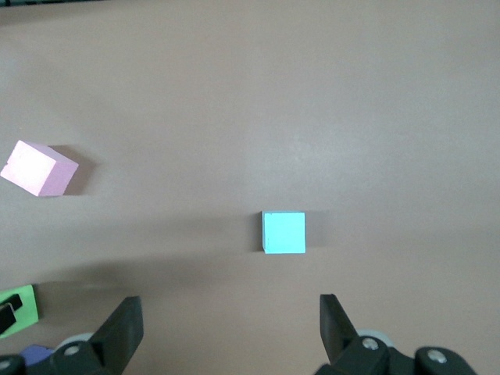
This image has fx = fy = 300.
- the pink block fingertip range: 0.420 metres.
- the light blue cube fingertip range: 0.280 metres.
